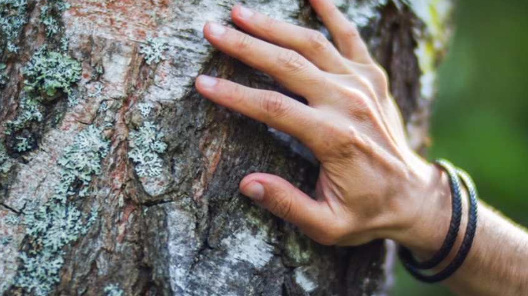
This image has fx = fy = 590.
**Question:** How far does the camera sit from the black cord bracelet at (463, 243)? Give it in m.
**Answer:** 0.34 m

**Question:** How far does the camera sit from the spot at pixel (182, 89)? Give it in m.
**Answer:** 0.31 m

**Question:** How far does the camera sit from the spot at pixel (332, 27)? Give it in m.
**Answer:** 0.34 m

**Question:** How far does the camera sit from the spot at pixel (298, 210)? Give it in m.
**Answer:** 0.31 m

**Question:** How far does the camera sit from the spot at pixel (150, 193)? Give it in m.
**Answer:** 0.30 m

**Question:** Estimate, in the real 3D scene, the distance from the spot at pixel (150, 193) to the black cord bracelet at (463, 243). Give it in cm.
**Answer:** 18 cm

